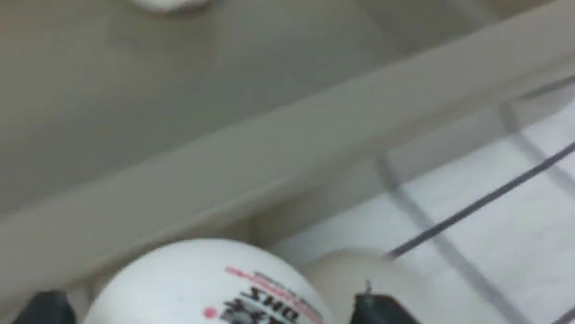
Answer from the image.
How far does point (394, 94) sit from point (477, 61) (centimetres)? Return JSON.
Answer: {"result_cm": 2.0}
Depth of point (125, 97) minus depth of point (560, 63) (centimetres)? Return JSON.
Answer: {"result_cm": 8.7}
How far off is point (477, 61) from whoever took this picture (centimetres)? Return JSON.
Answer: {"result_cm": 16.6}
